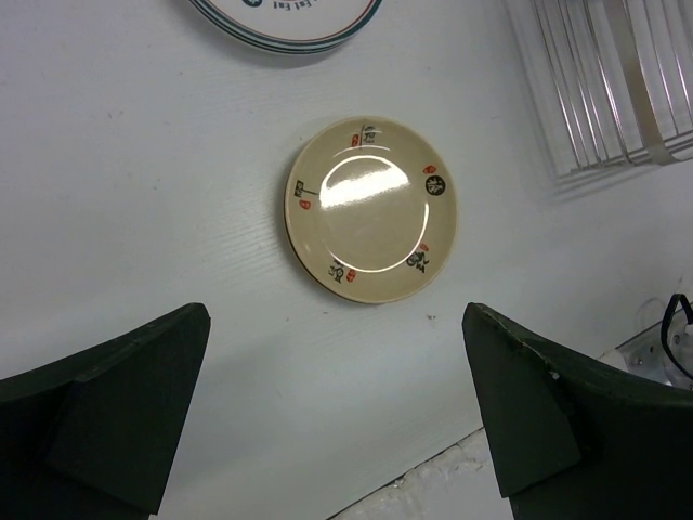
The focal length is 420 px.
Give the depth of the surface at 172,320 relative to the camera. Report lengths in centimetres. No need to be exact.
12

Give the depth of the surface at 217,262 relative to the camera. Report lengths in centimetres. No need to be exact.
31

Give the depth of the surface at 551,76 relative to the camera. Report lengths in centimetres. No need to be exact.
43

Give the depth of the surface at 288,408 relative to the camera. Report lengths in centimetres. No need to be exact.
32

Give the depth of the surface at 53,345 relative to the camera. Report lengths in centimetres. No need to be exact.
27

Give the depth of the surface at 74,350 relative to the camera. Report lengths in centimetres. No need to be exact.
27

